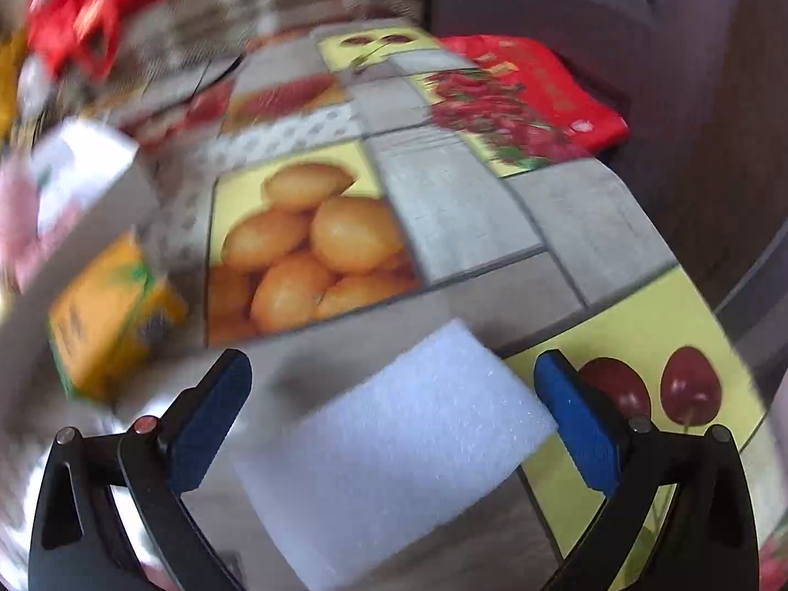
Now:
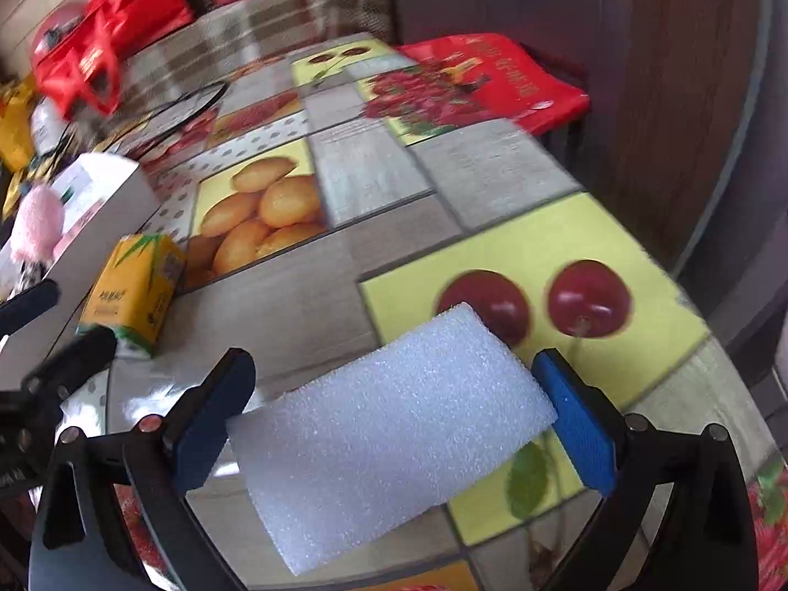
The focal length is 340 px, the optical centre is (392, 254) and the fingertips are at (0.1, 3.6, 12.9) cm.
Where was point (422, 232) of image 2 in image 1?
[541, 303]
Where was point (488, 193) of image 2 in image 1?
[600, 258]
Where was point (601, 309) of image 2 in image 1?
[700, 397]
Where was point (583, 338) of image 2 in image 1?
[689, 426]
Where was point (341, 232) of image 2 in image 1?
[440, 293]
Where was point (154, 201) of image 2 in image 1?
[153, 198]
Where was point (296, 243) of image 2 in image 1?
[378, 301]
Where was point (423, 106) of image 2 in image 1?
[504, 125]
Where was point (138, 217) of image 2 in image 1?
[134, 218]
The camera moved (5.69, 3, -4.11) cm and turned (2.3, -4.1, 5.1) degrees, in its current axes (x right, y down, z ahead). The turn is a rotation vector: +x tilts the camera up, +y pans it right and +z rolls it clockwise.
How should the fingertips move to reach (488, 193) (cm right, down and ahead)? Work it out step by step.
Same point in image 1: (600, 258)
Lens distortion: too large to triangulate
Depth by eye ≈ 17.0 cm
Right of the camera ≈ 5.0 cm
Down from the camera ≈ -3.1 cm
Offset = (right, down, depth) - fingertips = (5.0, -3.1, 17.0) - (0.1, 3.6, 12.9) = (4.9, -6.7, 4.1) cm
Is that point where the fingertips would close? no
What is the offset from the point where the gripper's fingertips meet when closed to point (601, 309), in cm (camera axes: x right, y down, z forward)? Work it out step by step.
Same point in image 1: (700, 397)
Lens distortion: too large to triangulate
Depth by eye ≈ 11.7 cm
Right of the camera ≈ 8.5 cm
Down from the camera ≈ 2.3 cm
Offset = (right, down, depth) - fingertips = (8.5, 2.3, 11.7) - (0.1, 3.6, 12.9) = (8.4, -1.3, -1.2) cm
Is that point where the fingertips would close? no
